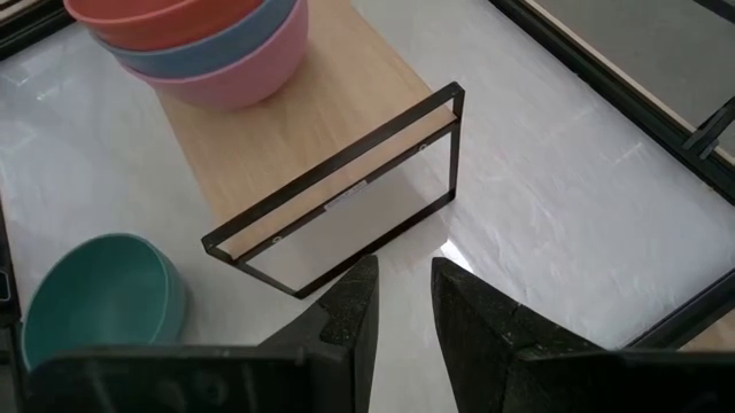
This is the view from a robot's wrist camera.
How far from the camera would you say the point at x=76, y=275 is?
Options: 10.8 cm | 38.4 cm | 20.4 cm
=> 38.4 cm
The point at x=327, y=316 or the teal bowl near x=98, y=299, which one's closer?
Options: the teal bowl near x=98, y=299 | the point at x=327, y=316
=> the point at x=327, y=316
Please compare the point at x=162, y=17 and the point at x=647, y=273 and say which is nearer to the camera.
Options: the point at x=647, y=273 | the point at x=162, y=17
=> the point at x=162, y=17
